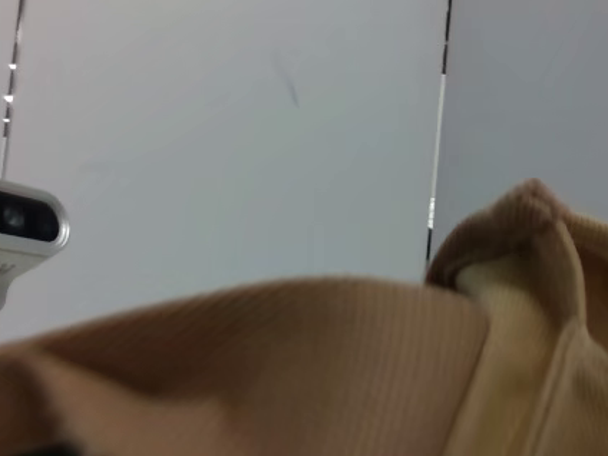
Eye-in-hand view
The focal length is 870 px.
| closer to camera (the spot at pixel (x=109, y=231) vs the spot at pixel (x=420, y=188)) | The spot at pixel (x=109, y=231). |
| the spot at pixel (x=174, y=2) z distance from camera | 0.718 metres. |
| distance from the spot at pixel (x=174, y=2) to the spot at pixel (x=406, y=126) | 0.231 metres. |
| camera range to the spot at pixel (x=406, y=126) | 0.796 metres. |
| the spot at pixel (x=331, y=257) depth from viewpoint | 0.768 metres. |
